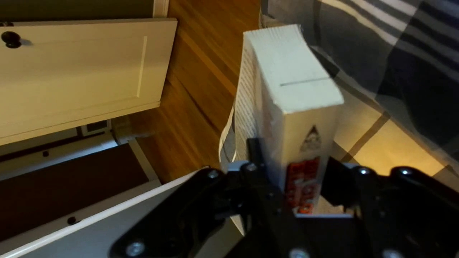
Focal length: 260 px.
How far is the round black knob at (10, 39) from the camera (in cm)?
123.9
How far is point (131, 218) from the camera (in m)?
1.645
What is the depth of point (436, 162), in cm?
28.2
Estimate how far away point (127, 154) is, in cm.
330.6
